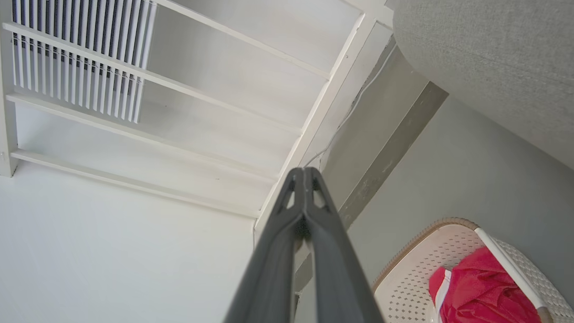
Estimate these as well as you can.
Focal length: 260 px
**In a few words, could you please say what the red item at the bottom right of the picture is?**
A crumpled red cloth

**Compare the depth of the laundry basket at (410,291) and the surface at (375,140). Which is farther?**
the surface at (375,140)

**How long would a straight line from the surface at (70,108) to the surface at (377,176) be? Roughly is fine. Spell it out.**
thirty-six inches

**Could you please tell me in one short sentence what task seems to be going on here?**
The robot or hand-held gripper seems to be handling laundry.

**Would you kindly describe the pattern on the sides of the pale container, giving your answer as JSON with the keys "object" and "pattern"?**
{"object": "pale container", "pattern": "many small holes"}

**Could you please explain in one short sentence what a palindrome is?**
A palindrome is a word or phrase that reads the same backwards as forwards.

